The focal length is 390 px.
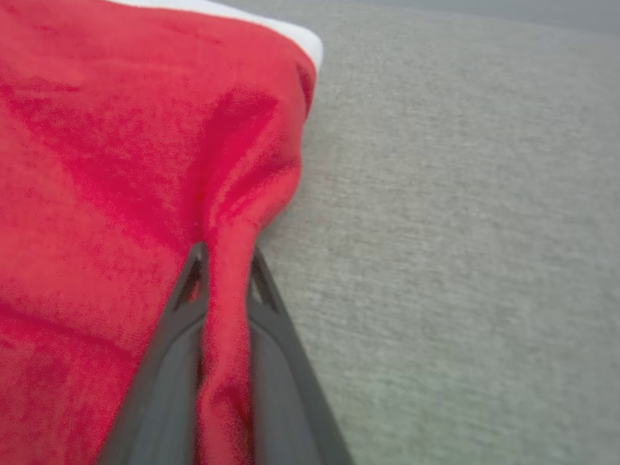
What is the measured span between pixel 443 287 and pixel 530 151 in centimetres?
7.4

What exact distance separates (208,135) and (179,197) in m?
0.02

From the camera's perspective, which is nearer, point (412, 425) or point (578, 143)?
point (412, 425)

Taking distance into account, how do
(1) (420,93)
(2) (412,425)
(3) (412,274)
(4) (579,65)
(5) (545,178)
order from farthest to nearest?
(4) (579,65)
(1) (420,93)
(5) (545,178)
(3) (412,274)
(2) (412,425)

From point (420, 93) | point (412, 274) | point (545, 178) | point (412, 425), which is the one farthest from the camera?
point (420, 93)

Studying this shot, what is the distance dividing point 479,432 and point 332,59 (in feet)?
0.49

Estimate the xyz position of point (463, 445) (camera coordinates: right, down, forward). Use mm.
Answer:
(32, 45, 88)

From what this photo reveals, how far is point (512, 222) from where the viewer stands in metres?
0.13

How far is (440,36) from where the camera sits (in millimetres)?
209

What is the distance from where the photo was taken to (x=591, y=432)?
3.75 inches

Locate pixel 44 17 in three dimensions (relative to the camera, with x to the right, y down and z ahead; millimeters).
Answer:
(-80, -66, 103)

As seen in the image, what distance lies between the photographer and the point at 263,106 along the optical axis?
0.338ft

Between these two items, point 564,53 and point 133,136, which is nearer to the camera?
point 133,136

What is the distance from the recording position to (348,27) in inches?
7.99

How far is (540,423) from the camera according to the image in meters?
0.09

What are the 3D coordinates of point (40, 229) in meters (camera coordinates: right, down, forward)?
(-0.070, -0.001, 0.089)

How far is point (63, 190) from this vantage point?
0.10m

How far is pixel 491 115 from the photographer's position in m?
0.16

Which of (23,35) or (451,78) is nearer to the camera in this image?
(23,35)

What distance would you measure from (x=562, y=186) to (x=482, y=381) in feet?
0.26

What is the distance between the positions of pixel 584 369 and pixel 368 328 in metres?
0.05

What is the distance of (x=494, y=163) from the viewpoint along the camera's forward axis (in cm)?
14.5

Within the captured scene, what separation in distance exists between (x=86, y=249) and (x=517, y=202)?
0.423 ft
